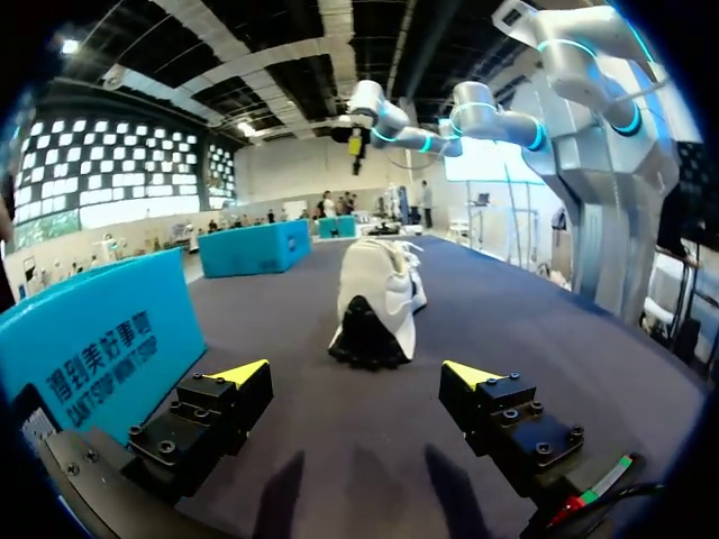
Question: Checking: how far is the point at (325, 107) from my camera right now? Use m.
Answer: The depth is 5.53 metres.

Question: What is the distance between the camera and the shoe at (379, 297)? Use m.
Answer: I'd say 0.21 metres.

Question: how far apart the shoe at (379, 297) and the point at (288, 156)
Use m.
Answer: 7.81 metres or so.

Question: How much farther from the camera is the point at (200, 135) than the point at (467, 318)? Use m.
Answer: Approximately 4.83 metres.

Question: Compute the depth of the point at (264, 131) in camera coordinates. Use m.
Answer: I'd estimate 6.18 metres.

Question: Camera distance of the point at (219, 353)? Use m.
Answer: 0.26 metres from the camera.

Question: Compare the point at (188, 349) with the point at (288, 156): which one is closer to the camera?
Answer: Going with the point at (188, 349).

